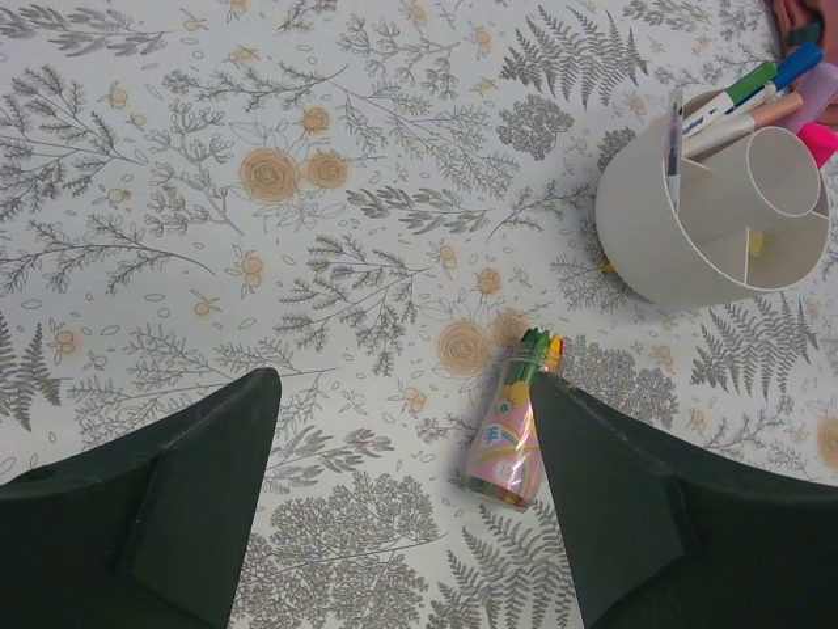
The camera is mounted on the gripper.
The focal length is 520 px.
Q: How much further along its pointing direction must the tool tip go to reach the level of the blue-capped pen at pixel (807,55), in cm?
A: 27.1
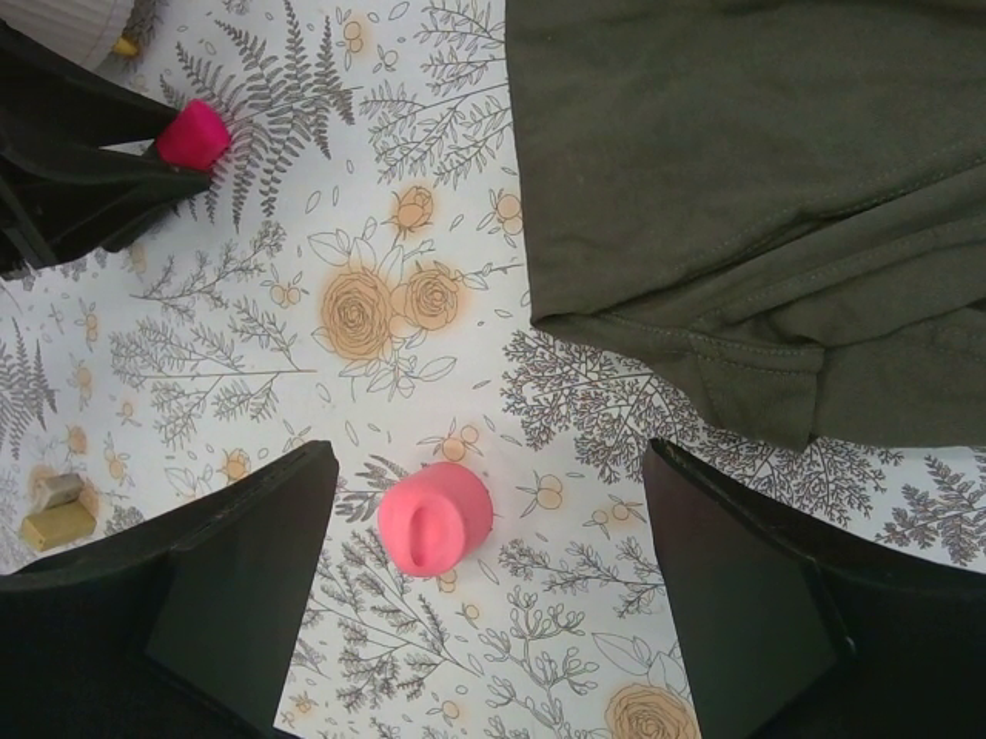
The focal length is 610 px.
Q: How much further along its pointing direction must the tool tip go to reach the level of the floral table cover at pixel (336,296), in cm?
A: 13.1
